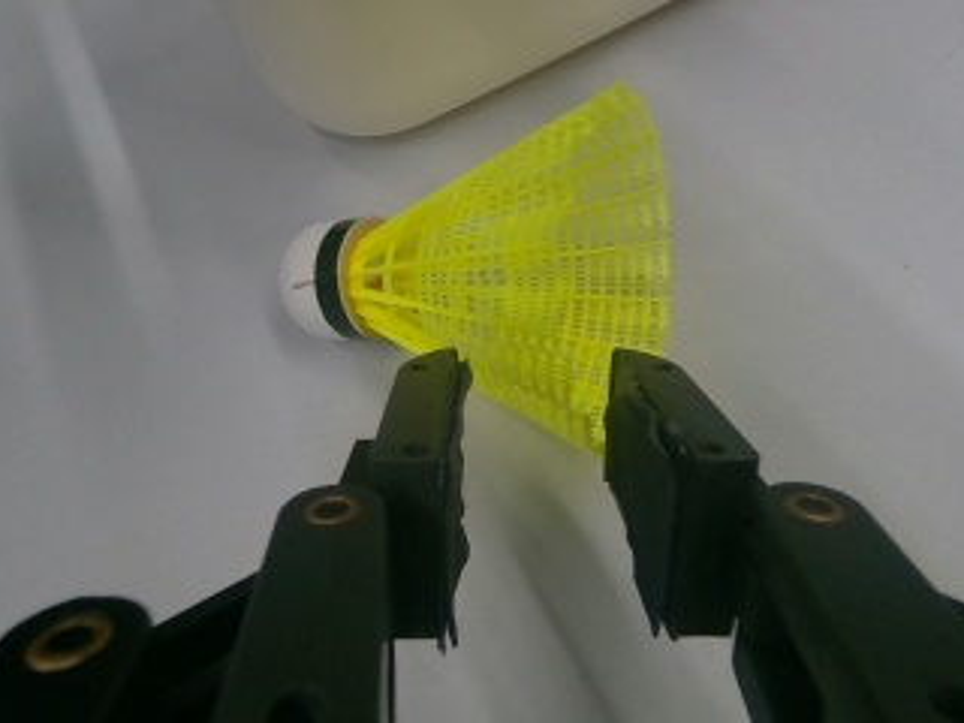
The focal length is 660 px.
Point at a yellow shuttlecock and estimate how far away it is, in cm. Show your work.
Pixel: (510, 272)
Edge pixels: (454, 180), (574, 440)
Span in the image = √((574 - 454)² + (440 - 180)²) = 286 px
Actual span ≈ 5.0 cm
Distance = focal length · actual span / span in the image = 660 · 5.0 / 286 = 11.5 cm
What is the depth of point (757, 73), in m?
0.170
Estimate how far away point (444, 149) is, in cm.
17.4
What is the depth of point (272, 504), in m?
0.137
